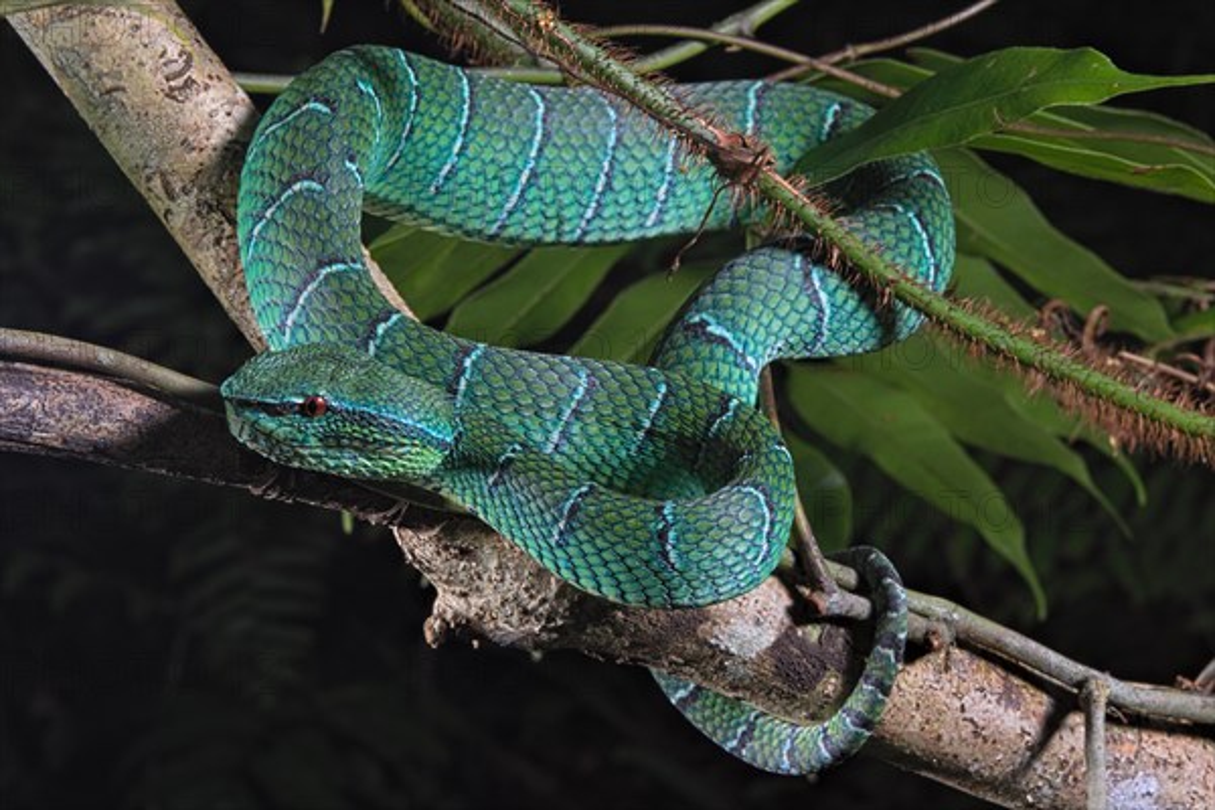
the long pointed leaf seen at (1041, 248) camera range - 45 cm
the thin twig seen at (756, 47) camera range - 42 cm
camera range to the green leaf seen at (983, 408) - 46 cm
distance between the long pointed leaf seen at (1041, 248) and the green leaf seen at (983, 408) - 4 cm
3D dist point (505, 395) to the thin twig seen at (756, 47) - 10 cm
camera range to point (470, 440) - 38 cm
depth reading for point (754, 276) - 43 cm
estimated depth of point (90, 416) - 34 cm
